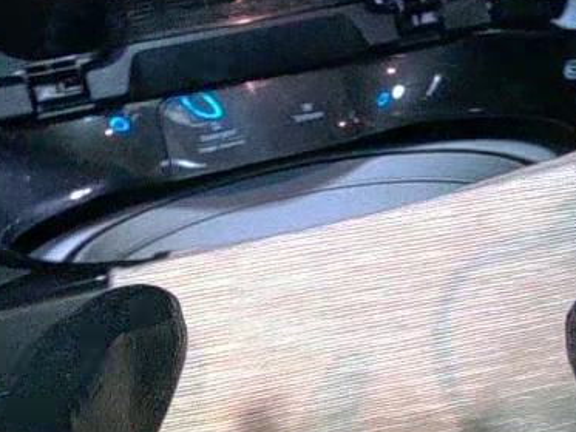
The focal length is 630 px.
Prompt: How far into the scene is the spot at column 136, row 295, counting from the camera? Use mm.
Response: 97 millimetres

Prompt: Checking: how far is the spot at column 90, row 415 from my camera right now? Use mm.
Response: 69 millimetres

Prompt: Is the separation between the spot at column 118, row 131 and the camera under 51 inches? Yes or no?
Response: yes

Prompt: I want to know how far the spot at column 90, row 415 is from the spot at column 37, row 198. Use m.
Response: 0.513 metres

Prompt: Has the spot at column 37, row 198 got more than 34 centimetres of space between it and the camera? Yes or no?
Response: yes

